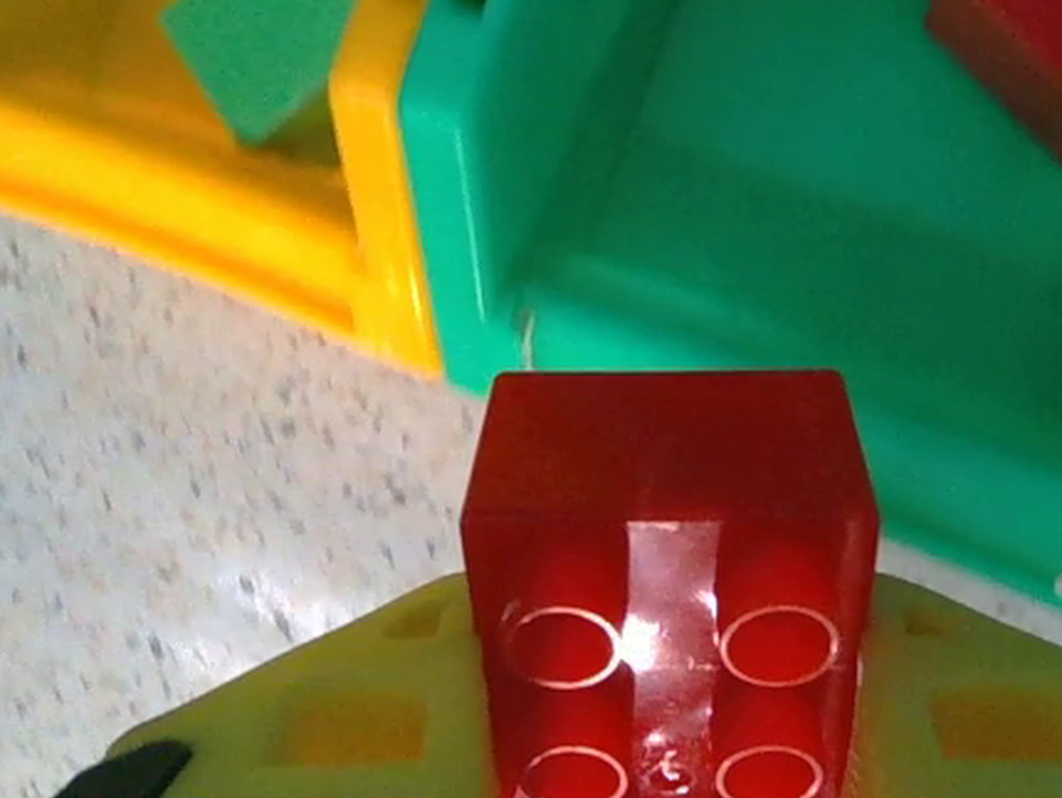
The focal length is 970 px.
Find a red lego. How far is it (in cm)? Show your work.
Position in the image: (673, 527)
Endpoints: (475, 616), (865, 616)
Span in pixels = 865 − 475 = 390 px
True span ≈ 3.1 cm
Depth = focal length × true span / span in pixels = 970 × 3.1 / 390 = 7.7 cm
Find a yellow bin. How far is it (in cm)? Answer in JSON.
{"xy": [30, 92], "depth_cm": 18.2}
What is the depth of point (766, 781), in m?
0.084
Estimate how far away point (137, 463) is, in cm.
21.3
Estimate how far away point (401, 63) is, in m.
0.118
